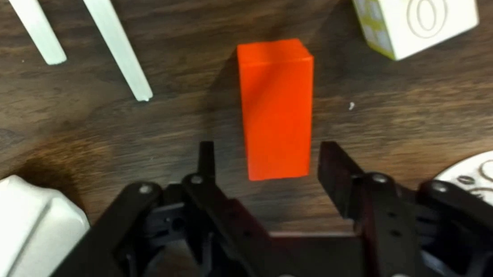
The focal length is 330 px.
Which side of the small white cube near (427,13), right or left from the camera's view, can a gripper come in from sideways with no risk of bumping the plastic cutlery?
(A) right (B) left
A
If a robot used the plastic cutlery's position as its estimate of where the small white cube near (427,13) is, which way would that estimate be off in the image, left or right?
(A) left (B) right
A
